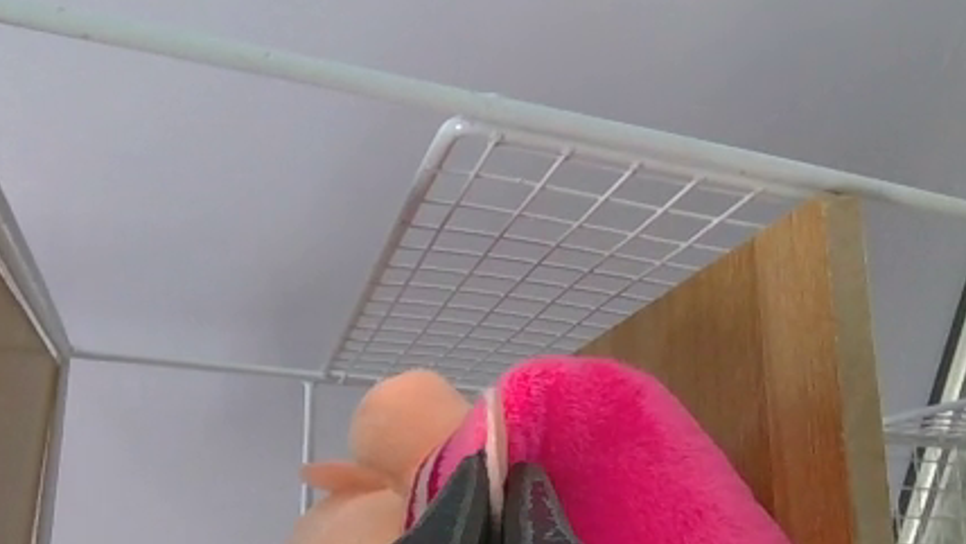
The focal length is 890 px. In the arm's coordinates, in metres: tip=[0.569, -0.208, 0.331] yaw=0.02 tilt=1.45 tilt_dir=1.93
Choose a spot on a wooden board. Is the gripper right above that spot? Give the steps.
Wooden board: at (759, 339)
Spot straight below the gripper: (600, 491)
Gap right in the image ~ 0.000 m
Gap up in the image ~ 0.034 m
Image right, in the arm's axes = (cos(yaw), sin(yaw)) = (cos(0.02), sin(0.02)) = (1.000, 0.020)
Image up, in the arm's axes = (-sin(yaw), cos(yaw)) = (-0.020, 1.000)
Move = gap right * image right + gap up * image up = 0.000 * (1.000, 0.020) + 0.034 * (-0.020, 1.000) = (-0.001, 0.034) m
Goal = tip + move = (0.569, -0.208) + (-0.001, 0.034) = (0.568, -0.174) m
Length of the move = sqrt((-0.001)**2 + 0.034**2) = 0.034 m
Lined up (within 0.02 m)? 0.034 >= 0.02, so no
